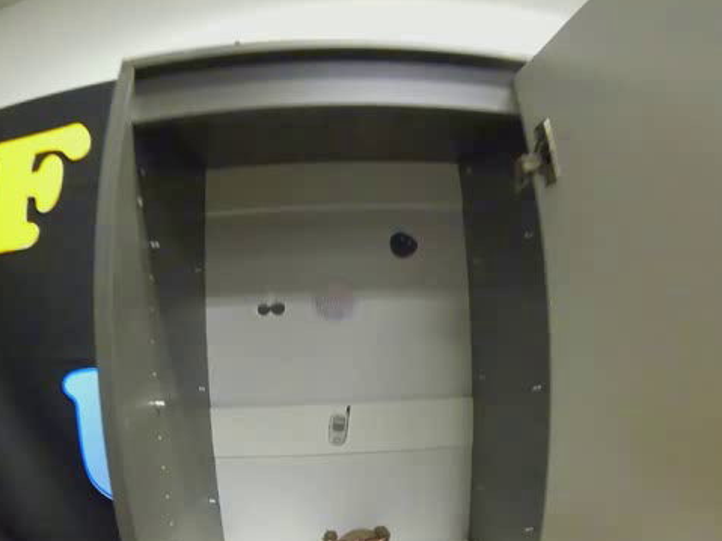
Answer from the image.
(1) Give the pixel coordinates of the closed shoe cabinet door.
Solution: I don't see the closed shoe cabinet door anywhere in the frame.
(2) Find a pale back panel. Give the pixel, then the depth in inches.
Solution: (335, 344), 24.5 in
